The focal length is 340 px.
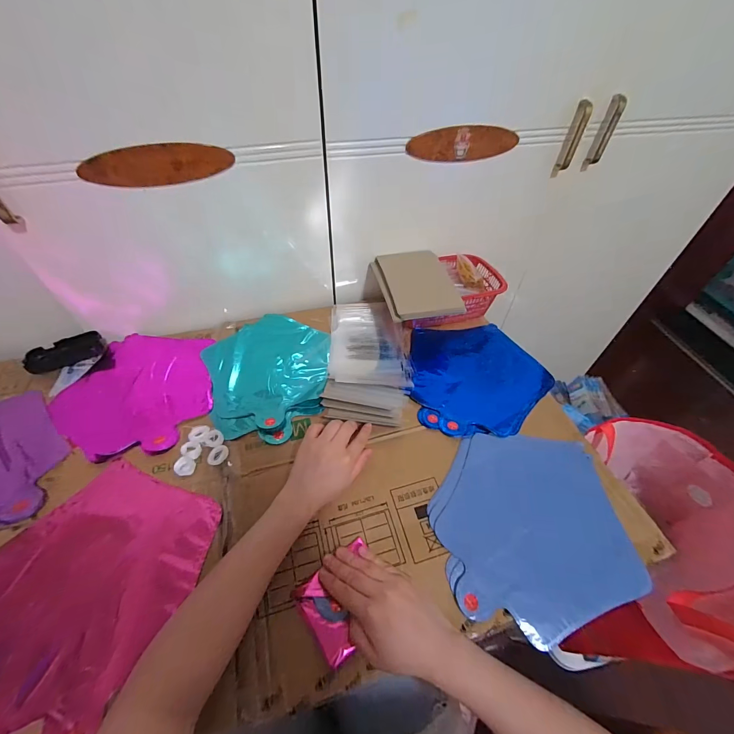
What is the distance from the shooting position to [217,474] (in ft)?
1.52

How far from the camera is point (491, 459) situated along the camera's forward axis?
0.49 m

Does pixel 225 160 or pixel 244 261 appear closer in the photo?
pixel 225 160

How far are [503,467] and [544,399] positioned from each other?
0.15 meters

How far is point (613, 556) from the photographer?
0.41m

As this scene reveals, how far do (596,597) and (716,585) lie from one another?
1.125ft

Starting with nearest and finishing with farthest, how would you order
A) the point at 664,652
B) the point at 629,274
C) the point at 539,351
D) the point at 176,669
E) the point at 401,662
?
the point at 176,669 → the point at 401,662 → the point at 664,652 → the point at 629,274 → the point at 539,351

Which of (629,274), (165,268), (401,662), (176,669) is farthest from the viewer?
(629,274)

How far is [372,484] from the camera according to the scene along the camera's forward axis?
0.46m

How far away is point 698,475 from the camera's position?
61.5 cm

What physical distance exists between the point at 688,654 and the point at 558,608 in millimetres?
381

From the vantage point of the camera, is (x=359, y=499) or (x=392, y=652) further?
(x=359, y=499)

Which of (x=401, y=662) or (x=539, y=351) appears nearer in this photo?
(x=401, y=662)

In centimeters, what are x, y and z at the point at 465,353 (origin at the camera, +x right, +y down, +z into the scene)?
(18.5, -2.6, 64.3)

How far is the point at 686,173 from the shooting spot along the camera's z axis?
881 mm

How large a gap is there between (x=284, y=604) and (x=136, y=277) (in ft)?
1.86

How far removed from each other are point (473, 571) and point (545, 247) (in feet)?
4.23

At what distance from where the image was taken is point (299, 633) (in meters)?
0.36

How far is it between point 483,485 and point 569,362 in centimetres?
112.7

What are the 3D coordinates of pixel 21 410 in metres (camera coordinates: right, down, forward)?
(-0.532, 0.068, 0.525)

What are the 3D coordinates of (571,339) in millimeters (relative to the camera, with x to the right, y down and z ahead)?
(801, -106, 1339)

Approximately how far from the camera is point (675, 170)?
2.942 feet

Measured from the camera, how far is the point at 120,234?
54.2 cm
